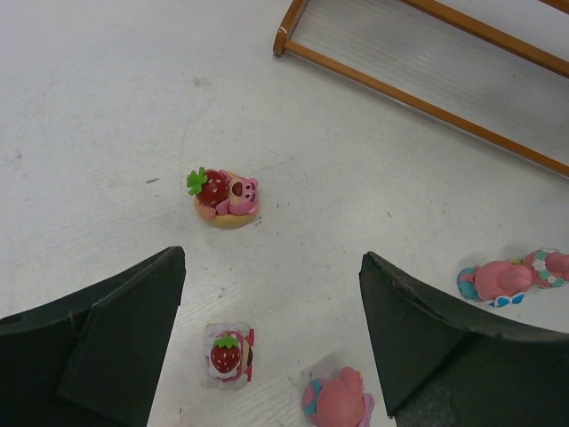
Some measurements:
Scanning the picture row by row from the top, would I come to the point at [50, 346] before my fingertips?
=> no
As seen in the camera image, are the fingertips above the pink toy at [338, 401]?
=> yes
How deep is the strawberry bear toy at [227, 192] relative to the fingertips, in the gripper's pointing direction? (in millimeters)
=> 133
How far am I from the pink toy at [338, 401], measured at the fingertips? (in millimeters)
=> 174
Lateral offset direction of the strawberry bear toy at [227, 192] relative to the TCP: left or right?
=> left
